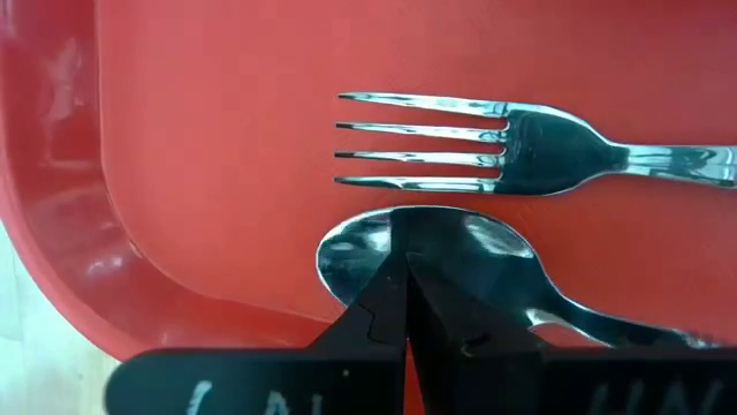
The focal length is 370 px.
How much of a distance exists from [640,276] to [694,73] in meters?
0.054

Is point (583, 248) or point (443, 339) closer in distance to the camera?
point (443, 339)

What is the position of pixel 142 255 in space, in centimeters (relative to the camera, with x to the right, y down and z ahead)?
(-8.8, 1.7, 14.2)

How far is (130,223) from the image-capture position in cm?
14.1

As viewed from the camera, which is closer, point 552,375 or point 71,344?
point 552,375

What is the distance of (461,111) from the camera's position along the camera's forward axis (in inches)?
4.17

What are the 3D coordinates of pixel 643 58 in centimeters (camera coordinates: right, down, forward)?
(6.9, -3.9, 9.4)

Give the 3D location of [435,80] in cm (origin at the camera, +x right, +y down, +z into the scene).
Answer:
(1.9, -3.7, 10.7)

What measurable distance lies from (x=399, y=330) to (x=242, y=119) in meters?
0.091

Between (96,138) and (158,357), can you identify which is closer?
(158,357)

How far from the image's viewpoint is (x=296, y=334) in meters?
0.127

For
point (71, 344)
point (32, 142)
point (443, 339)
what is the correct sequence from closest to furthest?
point (443, 339) < point (32, 142) < point (71, 344)

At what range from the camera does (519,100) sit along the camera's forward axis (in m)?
0.102

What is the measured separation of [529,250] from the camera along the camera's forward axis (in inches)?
4.25

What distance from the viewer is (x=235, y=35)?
0.388 feet

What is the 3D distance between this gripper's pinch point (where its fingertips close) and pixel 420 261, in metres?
0.012

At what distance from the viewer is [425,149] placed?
11.1cm

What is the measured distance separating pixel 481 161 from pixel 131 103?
122mm

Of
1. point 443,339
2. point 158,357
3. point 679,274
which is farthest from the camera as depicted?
point 679,274

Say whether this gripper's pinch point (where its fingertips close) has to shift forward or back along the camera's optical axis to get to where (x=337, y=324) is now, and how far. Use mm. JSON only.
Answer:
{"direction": "back", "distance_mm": 44}

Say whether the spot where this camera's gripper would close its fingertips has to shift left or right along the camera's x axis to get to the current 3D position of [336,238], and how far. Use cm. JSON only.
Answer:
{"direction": "left", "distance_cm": 2.1}

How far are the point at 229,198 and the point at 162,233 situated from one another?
32 mm

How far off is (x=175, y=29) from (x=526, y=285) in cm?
13.8

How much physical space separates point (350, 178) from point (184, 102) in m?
0.064

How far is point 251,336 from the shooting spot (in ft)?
0.419

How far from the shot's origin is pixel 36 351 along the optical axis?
0.164m

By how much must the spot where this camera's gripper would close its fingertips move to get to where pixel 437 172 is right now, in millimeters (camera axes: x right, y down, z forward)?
(10, -31, 2)
